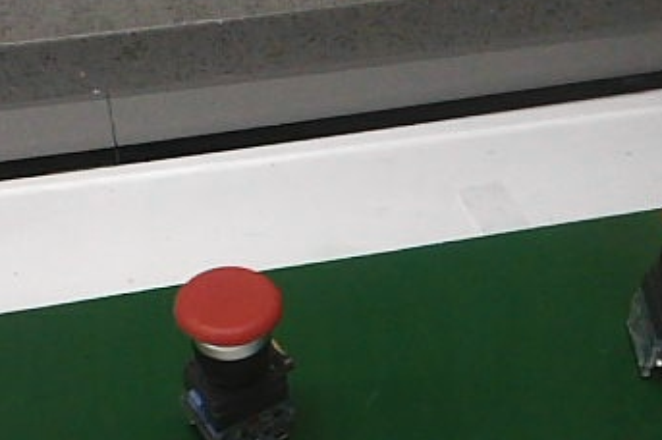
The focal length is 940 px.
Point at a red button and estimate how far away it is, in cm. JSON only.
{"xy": [228, 303], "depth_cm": 33.2}
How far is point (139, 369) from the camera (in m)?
0.41
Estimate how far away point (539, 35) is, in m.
0.61
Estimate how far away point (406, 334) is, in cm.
41.8
